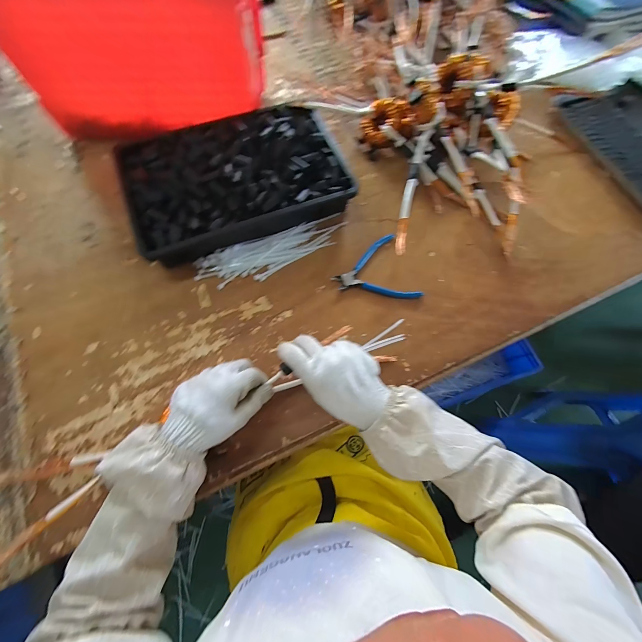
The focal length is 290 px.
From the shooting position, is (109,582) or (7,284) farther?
(7,284)

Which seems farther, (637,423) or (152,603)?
(637,423)

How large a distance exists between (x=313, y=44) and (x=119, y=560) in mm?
1035

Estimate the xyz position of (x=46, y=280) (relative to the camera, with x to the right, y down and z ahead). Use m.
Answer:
(-0.450, -0.067, 0.482)

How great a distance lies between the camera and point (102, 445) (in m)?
0.41

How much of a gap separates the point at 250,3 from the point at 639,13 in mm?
1028

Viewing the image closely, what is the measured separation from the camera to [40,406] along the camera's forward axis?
42.2 centimetres

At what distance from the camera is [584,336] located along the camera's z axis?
135.2 centimetres

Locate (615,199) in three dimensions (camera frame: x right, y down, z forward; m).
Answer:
(0.576, -0.238, 0.577)

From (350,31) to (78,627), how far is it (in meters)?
1.06

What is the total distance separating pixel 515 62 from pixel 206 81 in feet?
2.36

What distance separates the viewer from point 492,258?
53.9 centimetres

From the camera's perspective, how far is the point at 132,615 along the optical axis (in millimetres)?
293

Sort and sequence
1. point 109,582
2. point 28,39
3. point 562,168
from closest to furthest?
1. point 109,582
2. point 28,39
3. point 562,168

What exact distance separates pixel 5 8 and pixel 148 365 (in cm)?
50.7

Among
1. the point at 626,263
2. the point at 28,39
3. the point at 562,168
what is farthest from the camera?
the point at 562,168

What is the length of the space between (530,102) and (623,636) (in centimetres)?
89.1

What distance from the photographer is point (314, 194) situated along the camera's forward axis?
1.635ft

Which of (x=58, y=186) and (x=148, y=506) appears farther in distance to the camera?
(x=58, y=186)

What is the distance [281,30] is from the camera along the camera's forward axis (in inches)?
29.45

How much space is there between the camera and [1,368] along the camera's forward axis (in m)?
0.43

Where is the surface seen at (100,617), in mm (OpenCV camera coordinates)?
(-208, 279, 277)

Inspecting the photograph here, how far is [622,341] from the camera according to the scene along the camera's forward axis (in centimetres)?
135.4
